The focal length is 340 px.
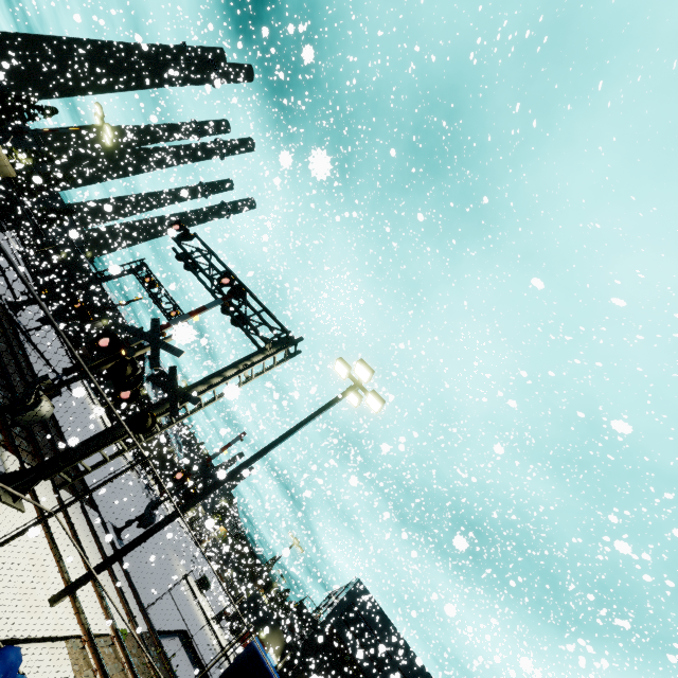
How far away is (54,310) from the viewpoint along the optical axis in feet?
168

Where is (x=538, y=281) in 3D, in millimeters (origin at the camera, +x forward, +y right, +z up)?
(3287, 1936, 560)

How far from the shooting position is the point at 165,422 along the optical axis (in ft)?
187

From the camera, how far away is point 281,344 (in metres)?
12.7

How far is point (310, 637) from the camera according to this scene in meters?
39.0

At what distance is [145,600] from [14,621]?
36.1 ft

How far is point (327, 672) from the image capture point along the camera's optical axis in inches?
1480

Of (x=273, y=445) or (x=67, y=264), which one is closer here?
(x=273, y=445)

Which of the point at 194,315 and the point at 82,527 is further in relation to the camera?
the point at 82,527

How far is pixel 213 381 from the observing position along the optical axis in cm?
1123

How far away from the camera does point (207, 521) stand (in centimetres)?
444

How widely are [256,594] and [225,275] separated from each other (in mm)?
50996

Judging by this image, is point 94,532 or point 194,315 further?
point 94,532

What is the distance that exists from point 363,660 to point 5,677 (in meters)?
47.2

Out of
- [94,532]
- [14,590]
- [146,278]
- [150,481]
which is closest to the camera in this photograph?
[14,590]

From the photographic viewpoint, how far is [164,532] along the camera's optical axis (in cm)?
3775

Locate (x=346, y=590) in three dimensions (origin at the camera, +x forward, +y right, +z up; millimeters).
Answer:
(46094, 1080, -34210)

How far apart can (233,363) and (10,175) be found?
938 inches

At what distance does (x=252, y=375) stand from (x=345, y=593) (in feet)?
141

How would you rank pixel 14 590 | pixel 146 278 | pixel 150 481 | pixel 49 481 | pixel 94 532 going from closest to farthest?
1. pixel 14 590
2. pixel 49 481
3. pixel 94 532
4. pixel 146 278
5. pixel 150 481

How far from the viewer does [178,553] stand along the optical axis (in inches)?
1535

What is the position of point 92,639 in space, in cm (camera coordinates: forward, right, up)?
(809, -588, -717)

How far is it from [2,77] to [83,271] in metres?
64.1
